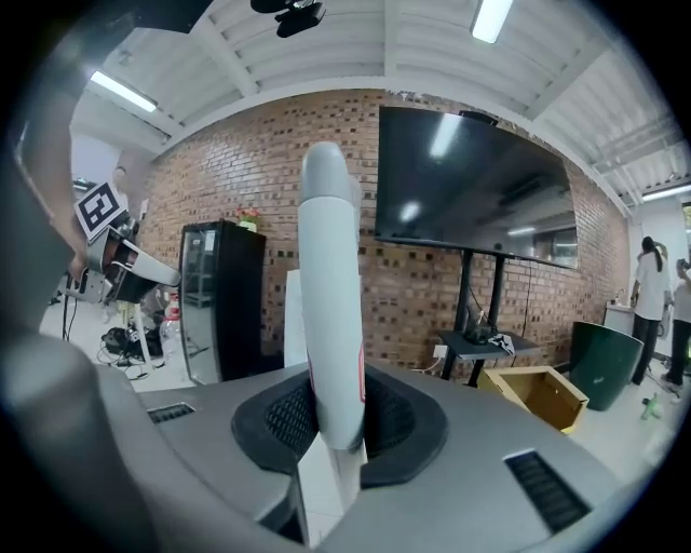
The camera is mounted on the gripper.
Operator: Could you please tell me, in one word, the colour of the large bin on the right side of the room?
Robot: Green
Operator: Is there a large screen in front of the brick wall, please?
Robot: Yes, there is.
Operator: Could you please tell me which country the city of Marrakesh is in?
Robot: Marrakesh is in Morocco.
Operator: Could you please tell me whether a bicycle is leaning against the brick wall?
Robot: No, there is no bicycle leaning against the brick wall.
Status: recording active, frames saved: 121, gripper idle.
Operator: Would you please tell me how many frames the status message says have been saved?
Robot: The status message says 121 frames have been saved.
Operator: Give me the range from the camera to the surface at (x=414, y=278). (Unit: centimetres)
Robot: 100.2 centimetres
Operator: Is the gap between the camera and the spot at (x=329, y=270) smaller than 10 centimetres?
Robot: Yes
